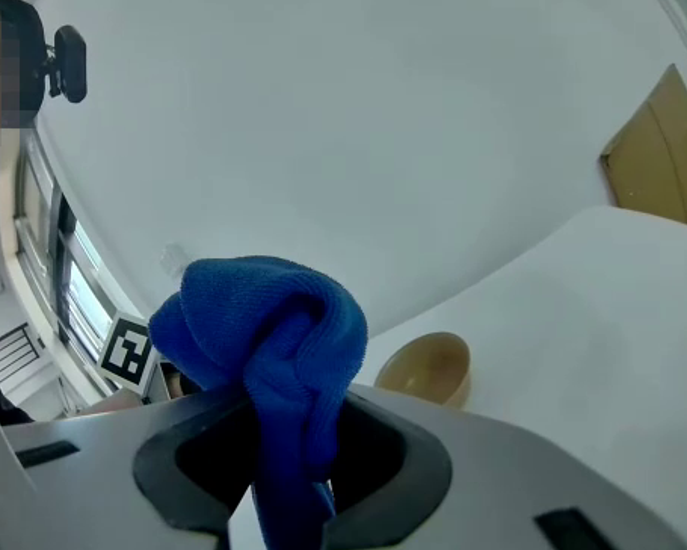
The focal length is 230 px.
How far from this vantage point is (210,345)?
0.072 meters

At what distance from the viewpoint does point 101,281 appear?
115.5cm

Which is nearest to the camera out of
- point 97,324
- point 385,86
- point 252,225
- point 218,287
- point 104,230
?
point 218,287

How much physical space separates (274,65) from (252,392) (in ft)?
1.991

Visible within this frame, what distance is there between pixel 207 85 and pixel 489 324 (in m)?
0.762

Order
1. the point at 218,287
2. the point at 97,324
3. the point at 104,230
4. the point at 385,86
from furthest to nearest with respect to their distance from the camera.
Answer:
the point at 97,324, the point at 104,230, the point at 385,86, the point at 218,287

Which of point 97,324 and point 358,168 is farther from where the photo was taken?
point 97,324

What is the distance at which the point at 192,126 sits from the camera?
17.44 inches

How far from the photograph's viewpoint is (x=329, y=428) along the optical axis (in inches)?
2.98

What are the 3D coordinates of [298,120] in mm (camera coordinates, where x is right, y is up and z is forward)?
(-86, 335, 428)

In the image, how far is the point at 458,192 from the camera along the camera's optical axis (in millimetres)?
450

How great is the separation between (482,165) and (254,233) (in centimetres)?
53.7

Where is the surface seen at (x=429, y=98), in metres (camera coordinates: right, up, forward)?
(0.186, 0.346, 0.388)

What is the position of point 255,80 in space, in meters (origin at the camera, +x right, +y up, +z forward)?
(-0.180, 0.446, 0.397)

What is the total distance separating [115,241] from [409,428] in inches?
41.21

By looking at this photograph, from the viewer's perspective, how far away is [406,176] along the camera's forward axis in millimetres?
451

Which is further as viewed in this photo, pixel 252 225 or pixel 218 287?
pixel 252 225

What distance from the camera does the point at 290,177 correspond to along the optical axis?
1.560ft

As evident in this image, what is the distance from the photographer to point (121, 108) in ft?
1.378

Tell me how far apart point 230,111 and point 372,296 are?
1.859 ft

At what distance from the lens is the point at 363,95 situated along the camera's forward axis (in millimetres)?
399

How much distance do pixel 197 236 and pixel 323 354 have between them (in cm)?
64.8

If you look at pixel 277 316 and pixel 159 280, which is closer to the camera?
pixel 277 316
